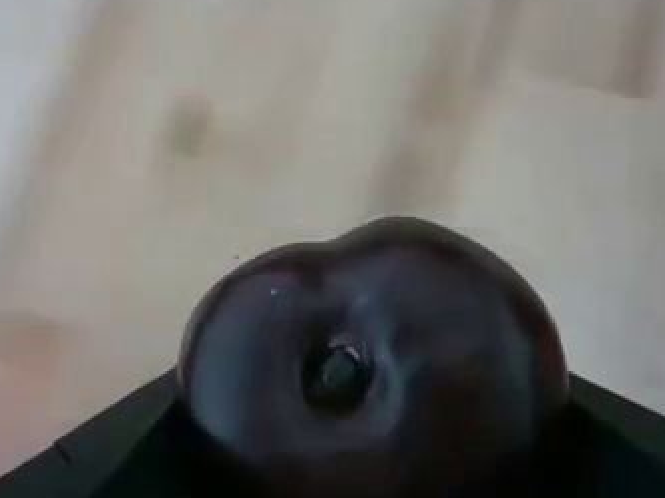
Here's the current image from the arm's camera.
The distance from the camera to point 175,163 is 20 centimeters.
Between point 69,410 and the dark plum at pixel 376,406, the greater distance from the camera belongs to point 69,410.
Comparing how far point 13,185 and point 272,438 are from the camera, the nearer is point 272,438.
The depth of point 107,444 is 7 centimeters.
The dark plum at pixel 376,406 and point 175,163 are 13 centimeters apart.
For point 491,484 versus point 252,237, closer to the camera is point 491,484.
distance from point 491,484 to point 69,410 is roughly 14 centimeters
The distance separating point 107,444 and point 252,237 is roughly 12 centimeters.
